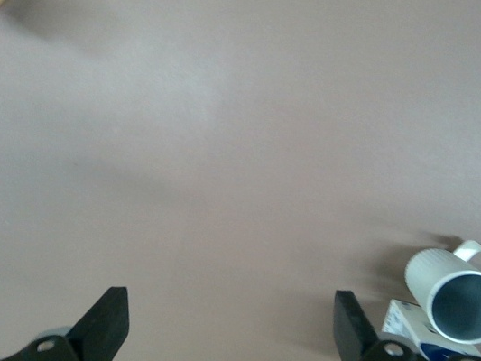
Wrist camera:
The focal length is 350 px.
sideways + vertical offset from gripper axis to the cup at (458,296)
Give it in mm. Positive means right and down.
(+272, +115)

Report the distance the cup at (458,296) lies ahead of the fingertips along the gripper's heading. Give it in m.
0.271

